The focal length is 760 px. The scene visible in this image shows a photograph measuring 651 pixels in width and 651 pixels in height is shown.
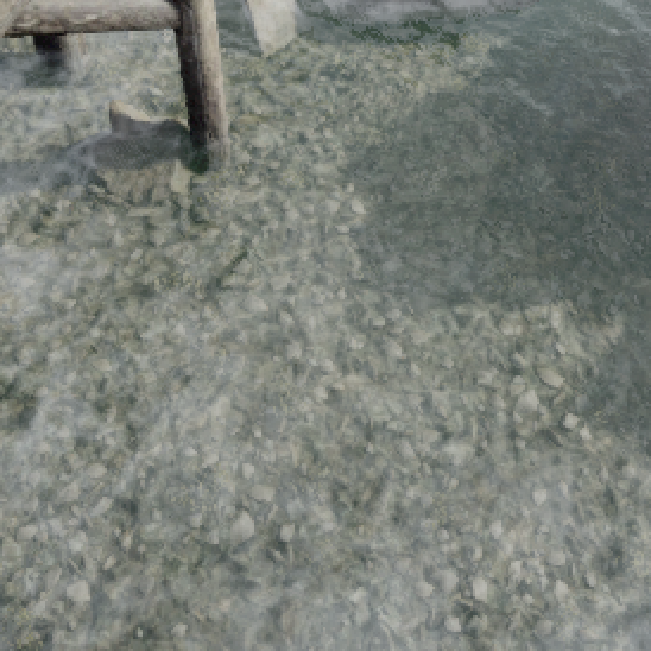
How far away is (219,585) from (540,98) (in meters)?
7.60

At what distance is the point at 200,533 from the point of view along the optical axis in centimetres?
725

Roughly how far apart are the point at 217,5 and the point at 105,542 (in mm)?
7335

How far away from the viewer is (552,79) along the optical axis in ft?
35.6

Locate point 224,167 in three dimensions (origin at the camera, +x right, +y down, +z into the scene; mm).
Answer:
(-1190, -1962, 9244)

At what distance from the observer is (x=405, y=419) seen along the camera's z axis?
7.88 metres

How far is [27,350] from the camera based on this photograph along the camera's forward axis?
314 inches

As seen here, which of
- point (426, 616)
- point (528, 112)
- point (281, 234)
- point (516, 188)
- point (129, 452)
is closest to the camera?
point (426, 616)

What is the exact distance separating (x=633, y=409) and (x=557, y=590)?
2.08 metres

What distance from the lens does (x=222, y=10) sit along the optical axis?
1075 cm

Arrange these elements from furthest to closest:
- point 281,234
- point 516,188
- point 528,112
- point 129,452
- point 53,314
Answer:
point 528,112 > point 516,188 > point 281,234 > point 53,314 > point 129,452

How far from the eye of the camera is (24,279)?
8319 millimetres

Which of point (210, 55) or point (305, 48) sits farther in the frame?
point (305, 48)

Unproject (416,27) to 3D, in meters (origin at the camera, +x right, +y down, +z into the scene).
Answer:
(1.41, -4.67, 11.16)

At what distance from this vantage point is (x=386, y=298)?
860 cm

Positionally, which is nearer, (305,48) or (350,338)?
(350,338)

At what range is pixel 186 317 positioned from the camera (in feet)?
27.2

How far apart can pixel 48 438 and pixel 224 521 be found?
1754mm

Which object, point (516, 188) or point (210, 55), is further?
point (516, 188)

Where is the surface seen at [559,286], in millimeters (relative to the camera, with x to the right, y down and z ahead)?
(2784, -489, 8808)

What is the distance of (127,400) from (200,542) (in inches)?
59.6

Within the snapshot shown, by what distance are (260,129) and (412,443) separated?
448cm

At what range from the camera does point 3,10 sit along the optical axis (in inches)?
219
